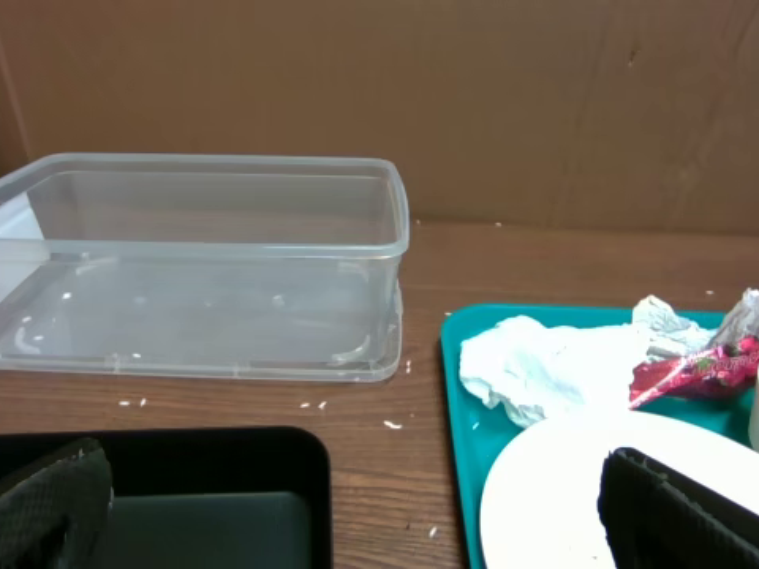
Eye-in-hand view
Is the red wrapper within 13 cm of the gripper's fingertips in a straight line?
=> no
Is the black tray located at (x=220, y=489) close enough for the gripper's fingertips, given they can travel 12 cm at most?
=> no
